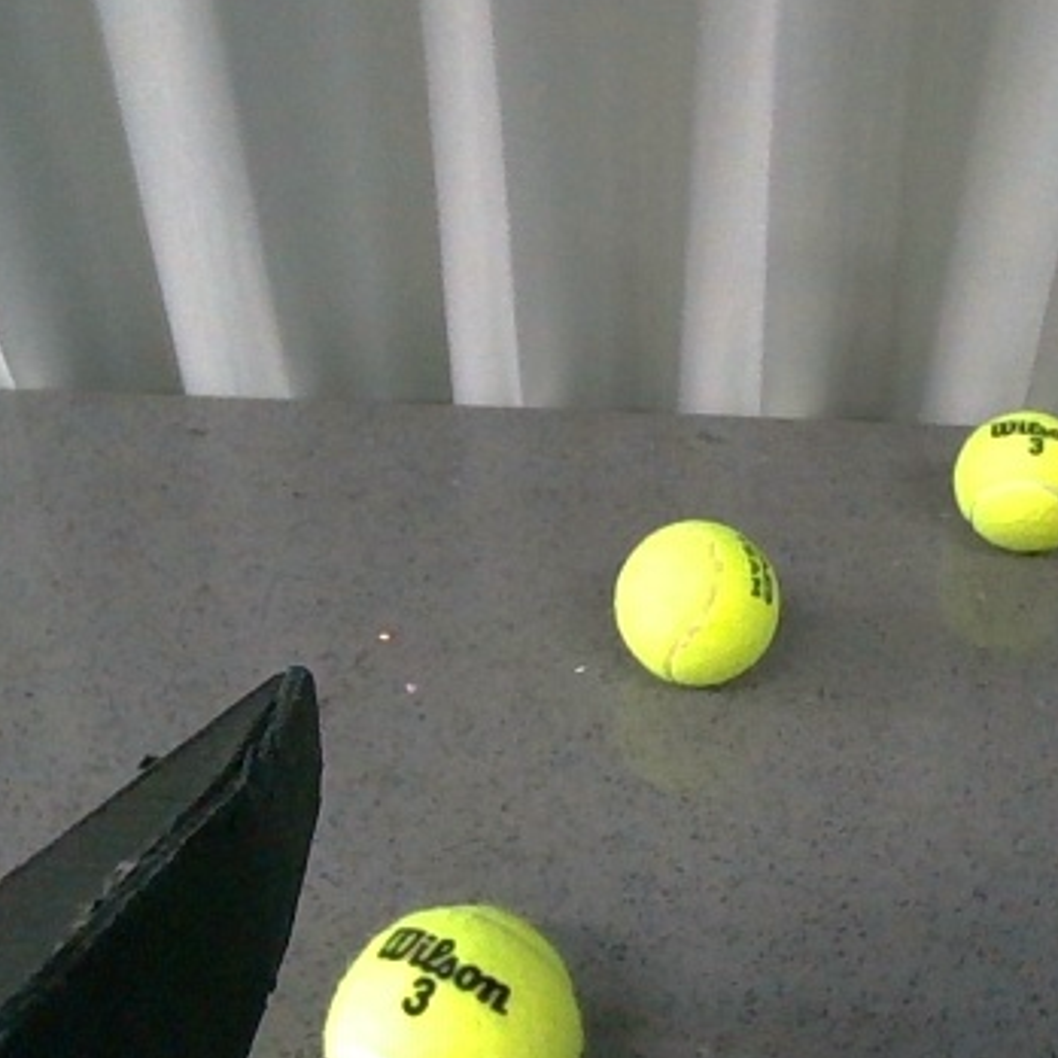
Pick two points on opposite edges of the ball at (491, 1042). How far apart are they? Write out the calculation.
Real span ≈ 6.8 cm
Opposite edges: (323, 1042), (582, 1042)
Span in pixels = 582 − 323 = 259 px
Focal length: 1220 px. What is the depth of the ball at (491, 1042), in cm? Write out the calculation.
Distance = focal length × real span / span in pixels = 1220 × 6.8 / 259 = 32.0 cm
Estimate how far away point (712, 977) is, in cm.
38.9
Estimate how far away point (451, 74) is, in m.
0.598
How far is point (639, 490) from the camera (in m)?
0.638
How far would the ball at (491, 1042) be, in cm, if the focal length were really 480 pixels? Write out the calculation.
Distance = focal length × real span / span in pixels = 480 × 6.8 / 259 = 12.6 cm
